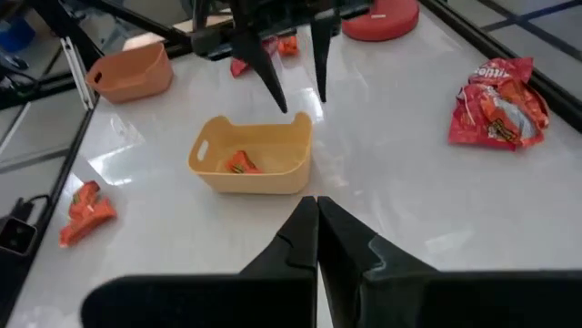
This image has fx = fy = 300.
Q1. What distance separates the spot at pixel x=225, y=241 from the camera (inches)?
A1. 14.1 in.

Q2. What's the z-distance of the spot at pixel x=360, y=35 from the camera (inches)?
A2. 22.0 in.

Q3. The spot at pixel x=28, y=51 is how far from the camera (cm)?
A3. 327.5 cm.

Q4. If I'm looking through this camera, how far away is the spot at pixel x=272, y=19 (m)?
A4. 0.283 m.

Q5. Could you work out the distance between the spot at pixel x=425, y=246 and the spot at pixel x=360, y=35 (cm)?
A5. 41.4 cm.

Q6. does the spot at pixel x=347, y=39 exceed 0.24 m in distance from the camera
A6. Yes.

